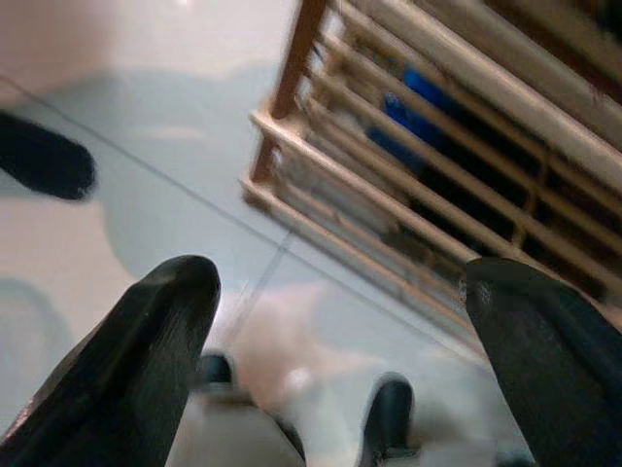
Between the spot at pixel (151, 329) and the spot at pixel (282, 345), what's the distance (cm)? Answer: about 57.9 cm
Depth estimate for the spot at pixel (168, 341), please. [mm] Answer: about 73 mm
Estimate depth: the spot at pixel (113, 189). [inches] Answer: about 24.2 in
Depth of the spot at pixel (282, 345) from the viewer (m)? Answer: about 0.622 m
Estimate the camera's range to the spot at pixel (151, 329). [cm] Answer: about 6.7 cm
